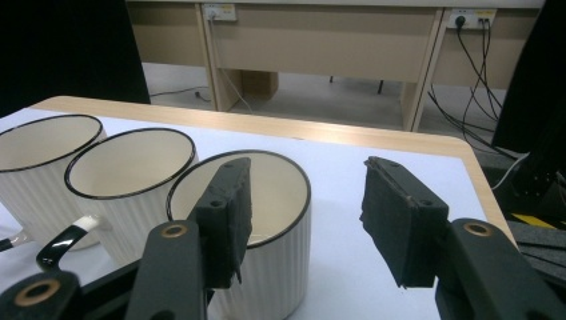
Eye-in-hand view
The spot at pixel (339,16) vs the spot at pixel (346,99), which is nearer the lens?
spot at pixel (339,16)

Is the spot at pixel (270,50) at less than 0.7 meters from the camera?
No.

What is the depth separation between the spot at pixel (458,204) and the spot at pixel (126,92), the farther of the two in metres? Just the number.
1.21

